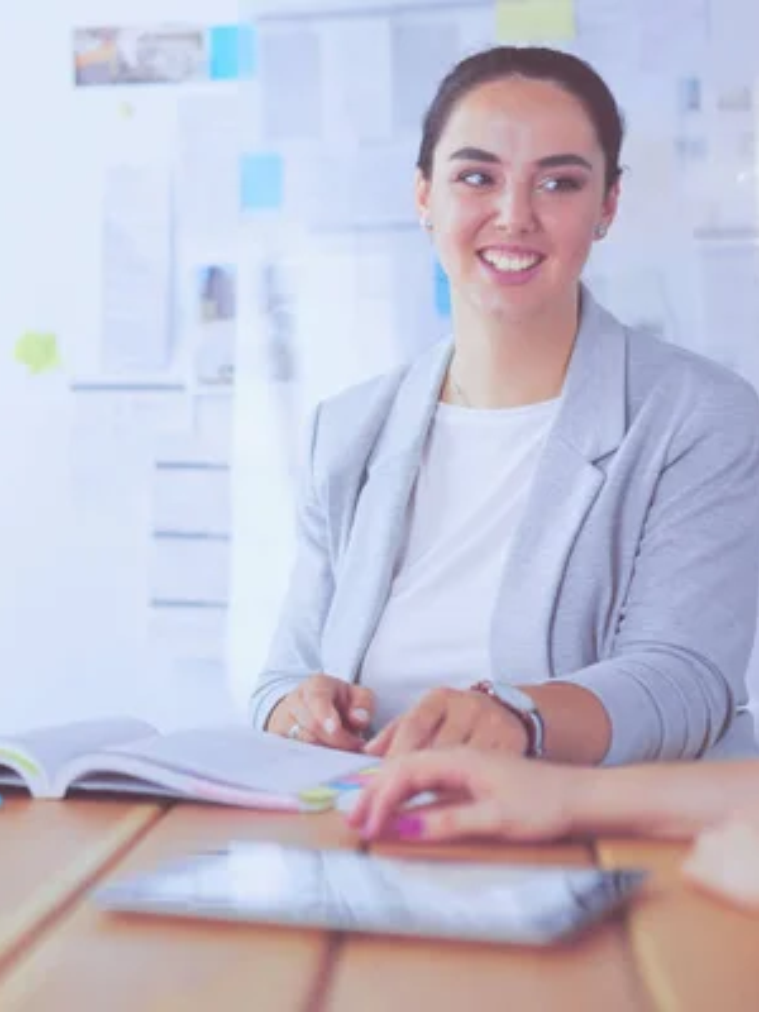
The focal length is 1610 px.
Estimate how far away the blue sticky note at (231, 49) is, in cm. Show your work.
Edges: (230, 24), (230, 79)
Physical size ≈ 10.2 cm
Size in the image = 79 - 24 = 55 px
Distance = focal length × physical size / size in the image = 1610 × 10.2 / 55 = 298.6 cm
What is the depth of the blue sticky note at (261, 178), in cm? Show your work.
Edges: (261, 152), (261, 211)
Physical size ≈ 10.8 cm
Size in the image = 211 - 152 = 59 px
Distance = focal length × physical size / size in the image = 1610 × 10.8 / 59 = 294.7 cm
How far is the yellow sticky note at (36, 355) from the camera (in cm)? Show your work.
Edges: (13, 352), (59, 352)
Physical size ≈ 8.9 cm
Size in the image = 59 - 13 = 46 px
Distance = focal length × physical size / size in the image = 1610 × 8.9 / 46 = 311.5 cm
